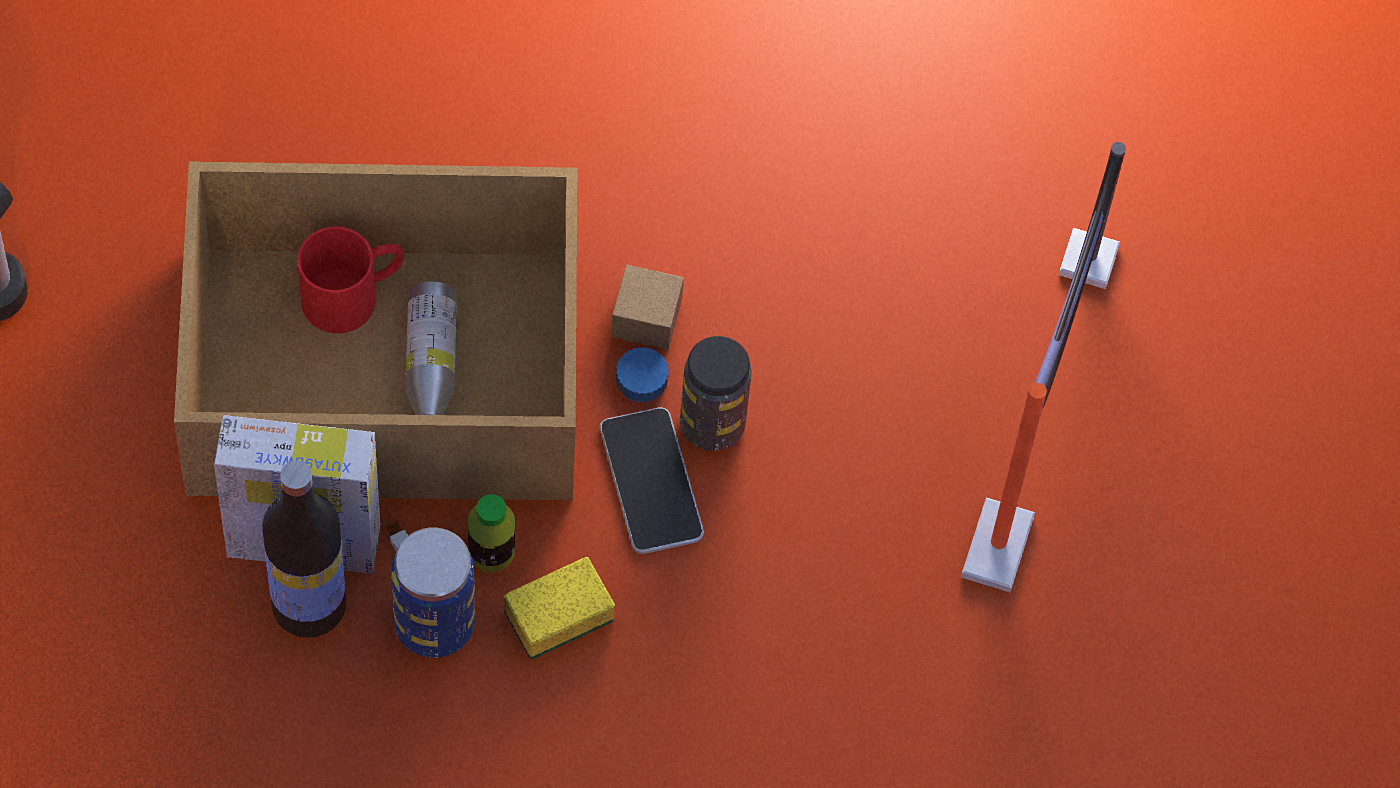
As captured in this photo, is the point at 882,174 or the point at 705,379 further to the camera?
the point at 882,174

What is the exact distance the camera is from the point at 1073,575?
422.6 centimetres

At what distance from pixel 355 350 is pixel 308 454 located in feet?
1.031

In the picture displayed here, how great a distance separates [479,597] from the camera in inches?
164.76

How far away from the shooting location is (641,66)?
4.483 metres

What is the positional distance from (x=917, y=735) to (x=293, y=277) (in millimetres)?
829

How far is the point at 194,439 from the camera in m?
4.107

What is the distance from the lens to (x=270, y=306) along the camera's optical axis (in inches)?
170.25

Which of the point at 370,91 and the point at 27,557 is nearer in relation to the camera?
the point at 27,557

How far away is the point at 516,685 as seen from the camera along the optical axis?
13.590ft

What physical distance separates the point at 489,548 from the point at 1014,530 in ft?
1.790

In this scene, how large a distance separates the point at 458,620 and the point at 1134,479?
2.414ft

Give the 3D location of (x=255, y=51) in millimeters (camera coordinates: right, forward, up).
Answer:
(-486, 4470, 375)

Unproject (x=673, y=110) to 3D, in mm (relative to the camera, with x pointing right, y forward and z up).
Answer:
(-29, 4459, 309)

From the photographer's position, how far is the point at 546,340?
4320mm

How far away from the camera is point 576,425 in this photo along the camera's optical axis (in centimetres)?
427.9
